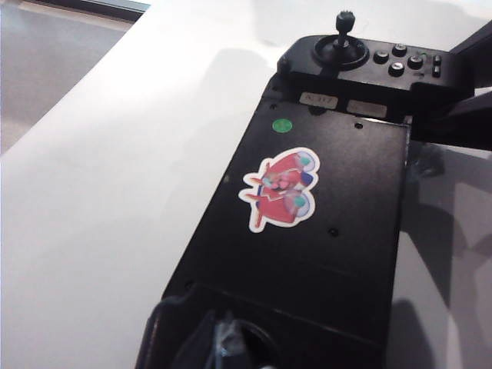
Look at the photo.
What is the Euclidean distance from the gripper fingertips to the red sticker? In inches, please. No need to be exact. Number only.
3
